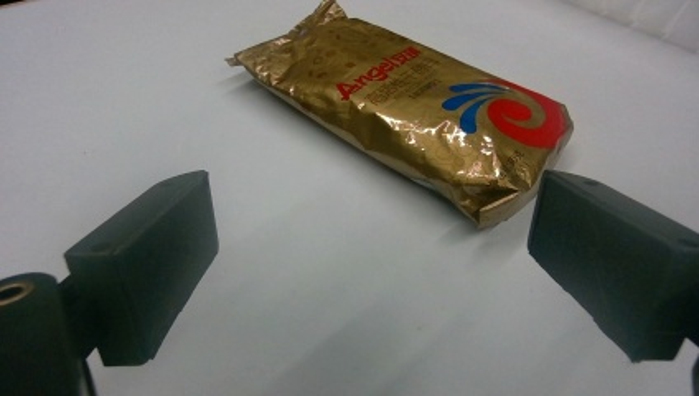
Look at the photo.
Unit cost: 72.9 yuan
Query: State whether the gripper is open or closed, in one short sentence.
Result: The gripper is open.
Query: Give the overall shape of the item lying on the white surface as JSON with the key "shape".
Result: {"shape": "rectangular"}
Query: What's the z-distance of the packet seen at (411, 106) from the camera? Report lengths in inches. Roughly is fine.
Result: 7 inches
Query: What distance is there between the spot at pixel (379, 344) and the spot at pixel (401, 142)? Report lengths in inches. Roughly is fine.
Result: 3 inches
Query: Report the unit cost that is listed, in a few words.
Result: 72.9 yuan
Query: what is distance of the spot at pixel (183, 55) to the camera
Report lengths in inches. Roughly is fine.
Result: 10 inches
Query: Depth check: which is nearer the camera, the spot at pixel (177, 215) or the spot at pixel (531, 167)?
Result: the spot at pixel (177, 215)
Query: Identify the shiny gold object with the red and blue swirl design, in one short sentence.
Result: It is a sealed foil packet with Angel branding.
